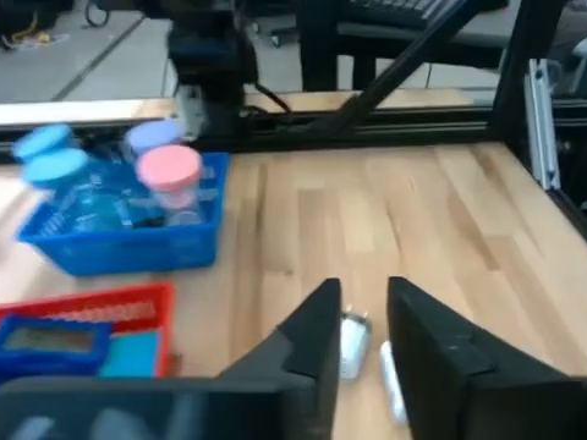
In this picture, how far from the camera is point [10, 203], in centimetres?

44.0 cm.

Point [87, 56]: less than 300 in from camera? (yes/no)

Yes.

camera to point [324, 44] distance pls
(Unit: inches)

28.7 in.

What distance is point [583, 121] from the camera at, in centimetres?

48.0 cm.

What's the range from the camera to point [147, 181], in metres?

0.292 m.

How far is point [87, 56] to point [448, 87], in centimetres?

332.3 cm.

